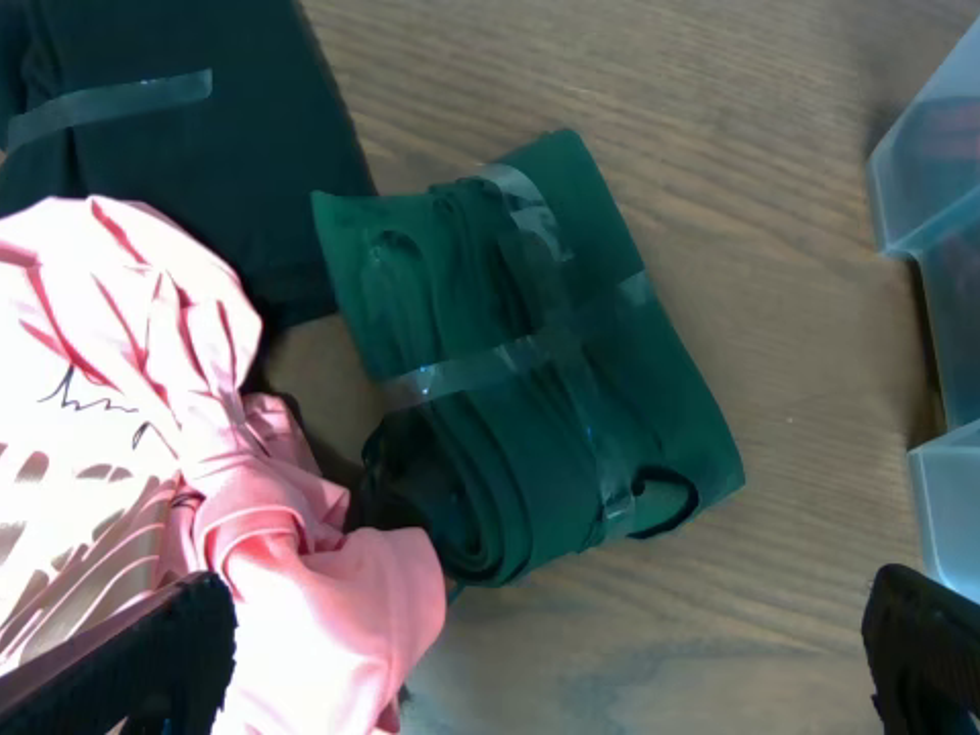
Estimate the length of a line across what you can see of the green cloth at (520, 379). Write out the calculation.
Actual span ≈ 14.6 cm
Edges: (469, 180), (565, 552)
Span in the image = √((565 − 469)² + (552 − 180)²) = 384 px
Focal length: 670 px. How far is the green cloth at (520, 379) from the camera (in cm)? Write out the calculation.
Depth = focal length × actual span ÷ span in the image = 670 × 14.6 ÷ 384 = 25.5 cm
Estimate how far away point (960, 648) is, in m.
0.074
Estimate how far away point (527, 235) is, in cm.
25.7
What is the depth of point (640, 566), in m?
0.279
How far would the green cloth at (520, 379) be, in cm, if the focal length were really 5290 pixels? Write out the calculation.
Depth = focal length × actual span ÷ span in the image = 5290 × 14.6 ÷ 384 = 201.1 cm
